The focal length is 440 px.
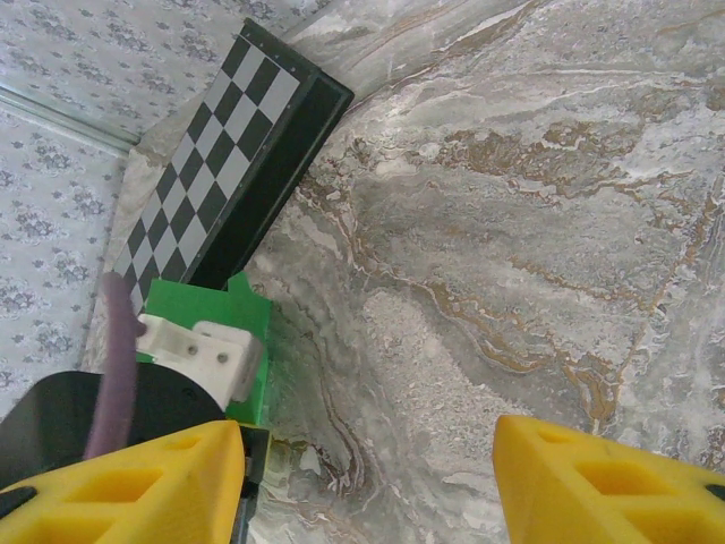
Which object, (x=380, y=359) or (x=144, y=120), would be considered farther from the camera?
(x=144, y=120)

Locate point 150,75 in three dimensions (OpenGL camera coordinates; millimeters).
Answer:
(-299, 276, -613)

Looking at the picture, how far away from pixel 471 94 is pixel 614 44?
8.6cm

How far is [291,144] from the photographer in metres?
0.376

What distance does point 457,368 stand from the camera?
25.7cm

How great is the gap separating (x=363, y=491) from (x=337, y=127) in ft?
0.937

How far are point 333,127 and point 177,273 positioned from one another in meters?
0.206

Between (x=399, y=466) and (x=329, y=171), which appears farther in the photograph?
(x=329, y=171)

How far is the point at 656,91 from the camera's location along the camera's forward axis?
0.219m

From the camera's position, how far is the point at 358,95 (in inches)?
14.77

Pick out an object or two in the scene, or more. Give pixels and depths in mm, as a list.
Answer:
- checkered board (215, 147): 439 mm

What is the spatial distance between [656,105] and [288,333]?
0.940 ft

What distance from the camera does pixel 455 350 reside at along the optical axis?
0.852 feet

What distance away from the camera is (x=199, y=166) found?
0.453 metres

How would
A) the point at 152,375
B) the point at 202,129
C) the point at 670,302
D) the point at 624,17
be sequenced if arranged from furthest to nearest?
the point at 202,129 → the point at 624,17 → the point at 670,302 → the point at 152,375

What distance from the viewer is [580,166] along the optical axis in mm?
236

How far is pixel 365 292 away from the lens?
1.044 feet

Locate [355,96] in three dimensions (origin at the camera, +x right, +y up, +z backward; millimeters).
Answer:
(-8, 150, -377)
